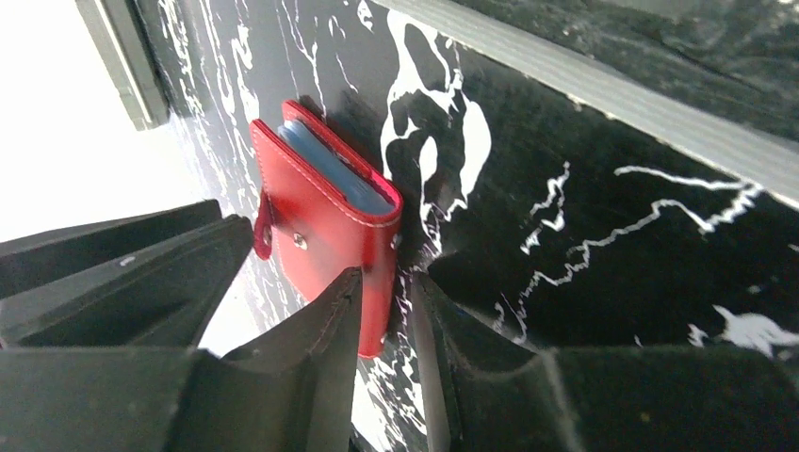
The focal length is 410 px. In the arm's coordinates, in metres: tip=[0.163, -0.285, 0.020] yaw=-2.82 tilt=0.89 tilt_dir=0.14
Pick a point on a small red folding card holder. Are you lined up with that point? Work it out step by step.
Small red folding card holder: pixel (325, 235)
Going straight down, the gripper lands at: (386, 277)
Error right in the picture ≈ -0.028 m
Error up in the picture ≈ 0.005 m
Picture right, in the arm's axes = (cos(yaw), sin(yaw)) = (cos(-2.82), sin(-2.82)) = (-0.949, -0.316)
Picture up, in the arm's axes = (-sin(yaw), cos(yaw)) = (0.316, -0.949)
Move = error right · picture right + error up · picture up = -0.028 · (-0.949, -0.316) + 0.005 · (0.316, -0.949) = (0.028, 0.004) m
Target = tip + move = (0.163, -0.285) + (0.028, 0.004) = (0.191, -0.281) m
Distance to move = √(0.028² + 0.004²) = 0.028 m
Lined up (within 0.02 m)? 0.028 ≥ 0.02, so no
